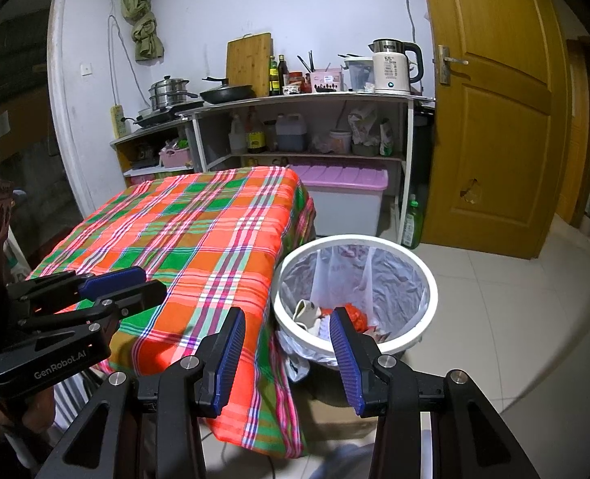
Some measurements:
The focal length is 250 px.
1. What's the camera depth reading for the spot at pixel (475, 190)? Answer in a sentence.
It's roughly 93.8 cm from the lens.
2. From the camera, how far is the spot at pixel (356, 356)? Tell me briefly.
About 8.2 cm from the camera.
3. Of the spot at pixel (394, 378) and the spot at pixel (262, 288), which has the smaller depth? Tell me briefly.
Should be the spot at pixel (394, 378).
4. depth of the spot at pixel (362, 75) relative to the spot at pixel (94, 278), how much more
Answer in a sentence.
It's 81.2 cm deeper.
